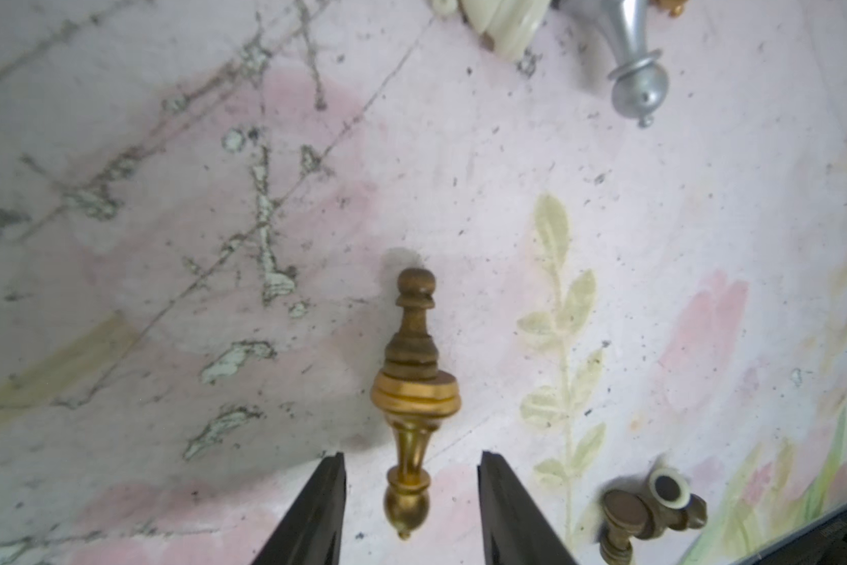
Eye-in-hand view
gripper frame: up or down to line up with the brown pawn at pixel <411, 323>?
up
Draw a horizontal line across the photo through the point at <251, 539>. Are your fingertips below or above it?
above
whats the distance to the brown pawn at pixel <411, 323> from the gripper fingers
4.0 centimetres
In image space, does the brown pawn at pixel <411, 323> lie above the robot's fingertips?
yes
